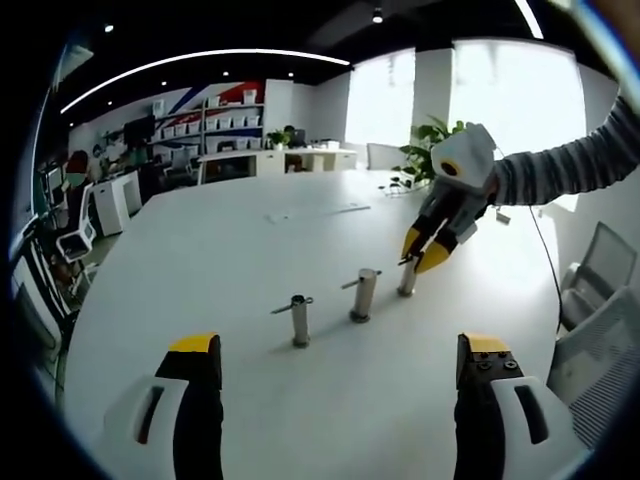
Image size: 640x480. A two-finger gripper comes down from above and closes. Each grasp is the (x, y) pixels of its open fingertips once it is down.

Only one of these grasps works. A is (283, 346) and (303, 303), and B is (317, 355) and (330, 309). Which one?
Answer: A

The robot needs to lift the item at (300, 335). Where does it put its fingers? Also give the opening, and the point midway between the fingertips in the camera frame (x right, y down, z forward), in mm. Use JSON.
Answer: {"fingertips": [[257, 337], [326, 309]], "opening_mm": 74, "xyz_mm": [-37, 74, 187]}

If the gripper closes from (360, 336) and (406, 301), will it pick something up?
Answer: No

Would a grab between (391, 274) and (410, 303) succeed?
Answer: No

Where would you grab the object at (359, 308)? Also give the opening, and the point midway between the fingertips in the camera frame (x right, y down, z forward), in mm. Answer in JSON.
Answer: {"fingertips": [[350, 289], [376, 300]], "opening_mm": 33, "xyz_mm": [33, 56, 228]}

